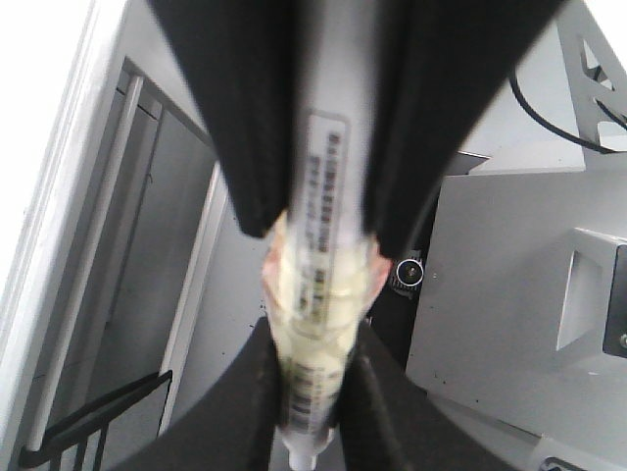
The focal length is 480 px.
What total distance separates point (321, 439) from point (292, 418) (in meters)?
0.010

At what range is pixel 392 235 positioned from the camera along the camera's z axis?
6.9 centimetres

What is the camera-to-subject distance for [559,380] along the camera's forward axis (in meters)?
0.489

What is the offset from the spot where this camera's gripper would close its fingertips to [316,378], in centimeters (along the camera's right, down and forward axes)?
(0.1, -0.2, -2.5)

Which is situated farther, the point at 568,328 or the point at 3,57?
the point at 568,328

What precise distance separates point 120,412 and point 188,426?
48.0 centimetres

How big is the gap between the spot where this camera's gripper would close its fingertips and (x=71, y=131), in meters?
0.200

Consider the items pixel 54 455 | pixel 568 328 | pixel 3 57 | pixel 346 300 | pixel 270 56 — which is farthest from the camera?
pixel 568 328

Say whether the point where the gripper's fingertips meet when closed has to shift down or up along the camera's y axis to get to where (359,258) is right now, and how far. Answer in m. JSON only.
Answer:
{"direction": "up", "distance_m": 0.026}

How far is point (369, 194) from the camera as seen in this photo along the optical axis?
6.8cm

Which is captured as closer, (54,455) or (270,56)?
(270,56)

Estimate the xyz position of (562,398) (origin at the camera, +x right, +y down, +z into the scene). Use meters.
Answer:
(0.245, 0.180, 0.480)

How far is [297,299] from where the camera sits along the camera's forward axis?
82 mm

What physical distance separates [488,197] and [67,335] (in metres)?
0.574

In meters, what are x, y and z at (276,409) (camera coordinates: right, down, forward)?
(-0.007, 0.038, 0.094)

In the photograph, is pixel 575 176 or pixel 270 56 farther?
pixel 575 176

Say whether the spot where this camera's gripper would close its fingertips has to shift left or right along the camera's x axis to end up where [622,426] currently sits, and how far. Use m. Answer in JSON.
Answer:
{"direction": "right", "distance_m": 0.259}

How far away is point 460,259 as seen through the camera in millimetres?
751

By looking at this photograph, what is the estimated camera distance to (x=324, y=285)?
7.8cm

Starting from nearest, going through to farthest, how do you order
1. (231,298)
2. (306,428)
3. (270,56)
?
(270,56), (306,428), (231,298)

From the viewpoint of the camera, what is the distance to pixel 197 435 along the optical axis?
6.8cm

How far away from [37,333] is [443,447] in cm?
25.1

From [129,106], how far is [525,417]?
1.651ft

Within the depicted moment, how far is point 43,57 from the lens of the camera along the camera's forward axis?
0.790 ft

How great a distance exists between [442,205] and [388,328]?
26.8 cm

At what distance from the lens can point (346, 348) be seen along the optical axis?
0.091 m

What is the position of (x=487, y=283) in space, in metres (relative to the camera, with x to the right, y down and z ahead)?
(0.237, 0.092, 0.663)
